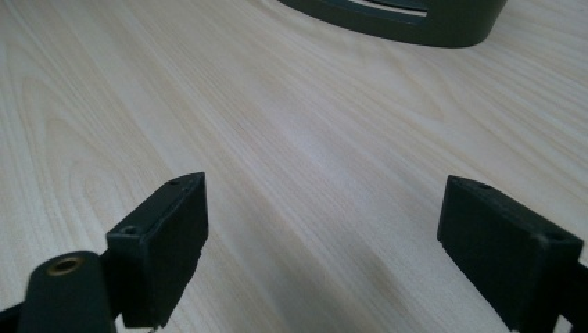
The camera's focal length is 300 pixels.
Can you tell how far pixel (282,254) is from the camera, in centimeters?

13 centimeters from the camera.

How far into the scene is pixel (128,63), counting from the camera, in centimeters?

Depth: 19 centimeters.

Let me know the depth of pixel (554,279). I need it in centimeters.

Roughly 6 centimeters from the viewpoint.

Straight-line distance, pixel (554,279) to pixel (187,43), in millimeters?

~215 millimeters

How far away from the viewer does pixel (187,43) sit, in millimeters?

It's about 202 millimeters away.

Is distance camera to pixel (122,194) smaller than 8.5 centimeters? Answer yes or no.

no

